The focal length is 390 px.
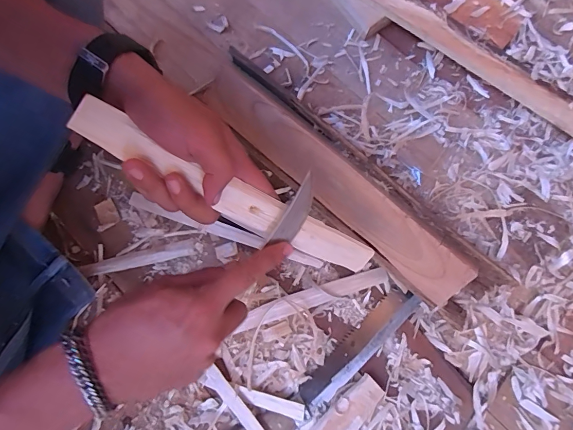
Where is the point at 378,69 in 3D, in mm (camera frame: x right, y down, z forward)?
(129, -204, 542)

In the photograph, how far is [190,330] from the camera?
10.23 inches

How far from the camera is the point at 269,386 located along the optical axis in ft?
1.482

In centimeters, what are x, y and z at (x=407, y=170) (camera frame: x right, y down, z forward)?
(16.1, -5.9, 51.3)

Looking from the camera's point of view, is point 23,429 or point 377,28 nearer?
point 23,429

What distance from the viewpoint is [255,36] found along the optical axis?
22.02 inches

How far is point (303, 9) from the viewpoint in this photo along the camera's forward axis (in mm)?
568

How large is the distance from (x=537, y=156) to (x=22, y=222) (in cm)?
64.0

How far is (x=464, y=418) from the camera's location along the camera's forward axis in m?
0.446

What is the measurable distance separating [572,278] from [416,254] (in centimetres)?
21.5

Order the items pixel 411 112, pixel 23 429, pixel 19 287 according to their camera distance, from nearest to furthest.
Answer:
pixel 23 429
pixel 19 287
pixel 411 112

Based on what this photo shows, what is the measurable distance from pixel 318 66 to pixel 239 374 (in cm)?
42.0

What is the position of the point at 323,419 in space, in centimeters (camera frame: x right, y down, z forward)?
(4.2, 23.0, 43.4)

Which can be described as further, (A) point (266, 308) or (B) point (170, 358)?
(A) point (266, 308)

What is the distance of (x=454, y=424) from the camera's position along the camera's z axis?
444 mm

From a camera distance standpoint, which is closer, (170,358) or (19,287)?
(170,358)

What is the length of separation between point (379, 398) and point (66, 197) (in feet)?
1.518

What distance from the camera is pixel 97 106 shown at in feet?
0.804

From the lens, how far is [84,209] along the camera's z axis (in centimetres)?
50.3

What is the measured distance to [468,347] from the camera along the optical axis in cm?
46.7

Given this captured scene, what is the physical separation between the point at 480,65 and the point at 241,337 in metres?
0.457

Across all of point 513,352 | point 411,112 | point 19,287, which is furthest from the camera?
point 411,112

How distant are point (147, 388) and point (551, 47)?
64.1 centimetres
